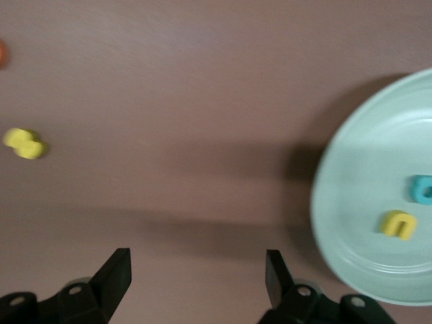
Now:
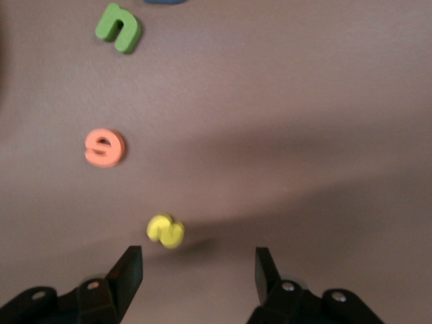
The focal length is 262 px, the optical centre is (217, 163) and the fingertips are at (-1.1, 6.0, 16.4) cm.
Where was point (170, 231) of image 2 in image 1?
[28, 145]
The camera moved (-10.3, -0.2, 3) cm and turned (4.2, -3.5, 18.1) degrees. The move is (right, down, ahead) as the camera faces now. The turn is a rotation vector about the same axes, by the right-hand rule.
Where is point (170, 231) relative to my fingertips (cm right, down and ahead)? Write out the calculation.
In image 1: (28, 145)
Lens distortion: small
Corrected for the turn = (28, 145) rotated by (-4.2, 3.5, -18.1) degrees = (57, 219)
Disparity in x = 57 - 170 = -113 px
Pixels from centre = 57 - 217 = -160 px
Depth = (focal length * move right - pixels from centre * move ahead) / disparity = (262 * (-10.3) - (-160) * 3) / (-113) = (-2698.6 - (-480)) / (-113) = -2218.6 / (-113) = 19.6 cm
Right of the camera = (x - centre x) * depth / focal length = (170 - 217) * 19.6 / 262 = -3.5 cm
Down from the camera = (y - centre y) * depth / focal length = (231 - 163) * 19.6 / 262 = 5.1 cm
Offset = (right, down, depth) - fingertips = (-3.5, 5.1, 19.6) - (-1.1, 6.0, 16.4) = (-2.4, -0.9, 3.2) cm
Is that point where the fingertips would close? no
